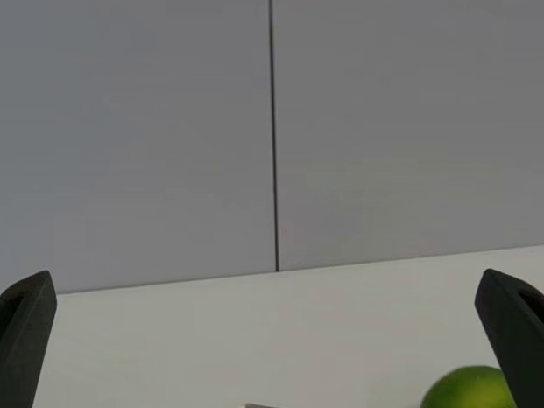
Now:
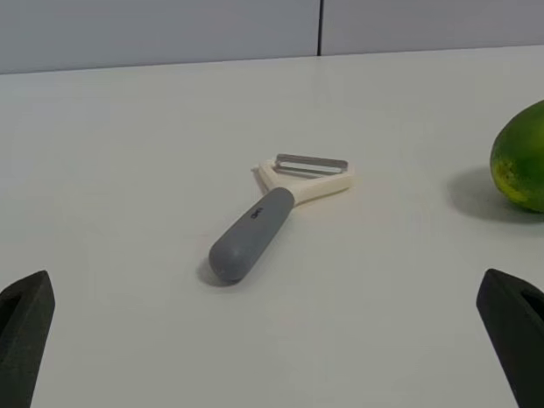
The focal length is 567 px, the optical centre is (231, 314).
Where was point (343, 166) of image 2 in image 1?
out of view
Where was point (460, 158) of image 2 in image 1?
[399, 394]
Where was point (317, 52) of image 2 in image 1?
[275, 268]
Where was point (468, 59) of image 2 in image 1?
[403, 270]
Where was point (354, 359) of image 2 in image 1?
out of view
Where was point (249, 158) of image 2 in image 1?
[221, 401]
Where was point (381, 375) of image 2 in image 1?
out of view
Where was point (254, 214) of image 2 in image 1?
out of view
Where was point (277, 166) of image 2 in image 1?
out of view
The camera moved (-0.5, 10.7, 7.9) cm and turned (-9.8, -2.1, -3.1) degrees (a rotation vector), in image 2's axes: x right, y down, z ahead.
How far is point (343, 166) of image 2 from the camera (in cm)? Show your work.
Same point in image 1: out of view, so can't triangulate
Depth by eye ≈ 37.8 cm
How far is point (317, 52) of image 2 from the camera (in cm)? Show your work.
Same point in image 1: (275, 268)
Lens distortion: small
Corrected for the turn = (275, 268) rotated by (9.8, 2.1, 3.1) degrees = (303, 171)
Shift in y = 171 - 52 = 119 px
Pixels from centre = 171 - 314 = -143 px
Depth = (focal length * move down - pixels from centre * move ahead) / shift = (567 * 10.7 - (-143) * 7.9) / 119 = (6066.9 - (-1129.7)) / 119 = 7196.6 / 119 = 60.5 cm
